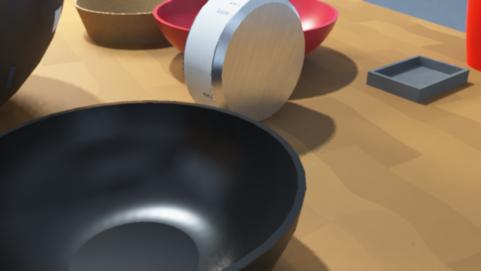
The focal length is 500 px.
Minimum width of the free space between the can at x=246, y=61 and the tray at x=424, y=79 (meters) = 0.075
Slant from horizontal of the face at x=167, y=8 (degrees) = 71
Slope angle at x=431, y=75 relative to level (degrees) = 0
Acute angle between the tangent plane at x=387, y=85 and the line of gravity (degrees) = 0
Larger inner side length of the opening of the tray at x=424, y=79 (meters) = 0.062
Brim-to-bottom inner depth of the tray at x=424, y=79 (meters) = 0.008
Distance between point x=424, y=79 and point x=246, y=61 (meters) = 0.178
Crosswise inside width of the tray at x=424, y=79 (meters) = 0.041
